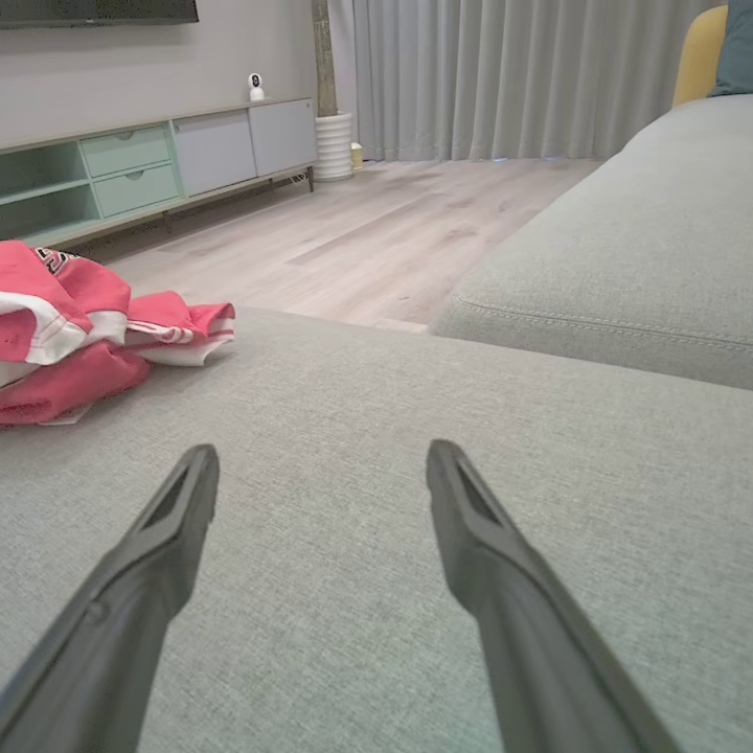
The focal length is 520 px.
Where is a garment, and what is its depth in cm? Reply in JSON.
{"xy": [27, 336], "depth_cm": 28.5}
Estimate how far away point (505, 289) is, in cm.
51.2
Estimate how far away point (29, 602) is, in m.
0.200
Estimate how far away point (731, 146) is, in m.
0.890
